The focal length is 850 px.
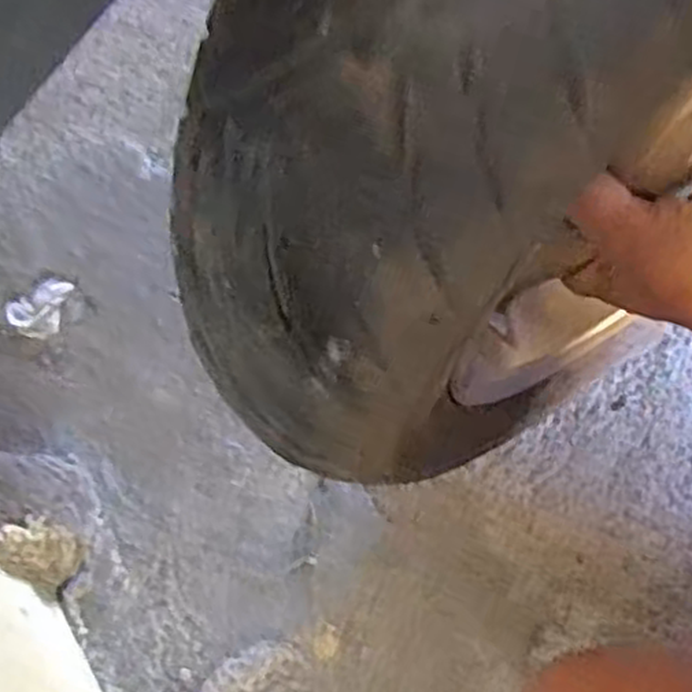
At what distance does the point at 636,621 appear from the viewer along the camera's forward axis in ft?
1.93

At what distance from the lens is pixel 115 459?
643 millimetres

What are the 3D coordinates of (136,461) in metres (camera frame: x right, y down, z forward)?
(-0.159, 0.088, 0.642)

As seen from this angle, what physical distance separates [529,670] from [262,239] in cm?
43.8

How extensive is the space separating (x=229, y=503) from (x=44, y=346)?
0.20 m

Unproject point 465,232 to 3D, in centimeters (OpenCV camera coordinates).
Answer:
(3.1, -2.9, 22.0)

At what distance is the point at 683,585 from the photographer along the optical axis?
1.969 feet

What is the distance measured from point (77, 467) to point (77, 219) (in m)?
0.22

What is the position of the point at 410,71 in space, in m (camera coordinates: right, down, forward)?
(0.015, -0.064, 0.197)

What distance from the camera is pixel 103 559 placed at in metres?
0.61

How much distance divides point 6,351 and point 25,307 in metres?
0.04

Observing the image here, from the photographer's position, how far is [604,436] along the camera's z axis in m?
0.65

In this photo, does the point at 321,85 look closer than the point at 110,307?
Yes

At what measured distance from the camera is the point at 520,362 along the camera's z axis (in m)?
0.50

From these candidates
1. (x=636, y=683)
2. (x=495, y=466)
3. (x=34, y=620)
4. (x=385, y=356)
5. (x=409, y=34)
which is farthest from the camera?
(x=495, y=466)

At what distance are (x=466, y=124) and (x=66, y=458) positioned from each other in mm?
525

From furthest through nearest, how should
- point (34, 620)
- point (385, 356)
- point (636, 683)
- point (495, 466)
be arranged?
point (495, 466), point (34, 620), point (385, 356), point (636, 683)

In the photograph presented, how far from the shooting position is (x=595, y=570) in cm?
60.5

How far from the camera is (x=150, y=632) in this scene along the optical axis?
23.21 inches

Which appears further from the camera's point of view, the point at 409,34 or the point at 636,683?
the point at 636,683

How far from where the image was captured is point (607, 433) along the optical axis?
2.118 feet

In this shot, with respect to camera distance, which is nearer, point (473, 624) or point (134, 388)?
point (473, 624)

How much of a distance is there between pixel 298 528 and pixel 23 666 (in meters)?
0.23
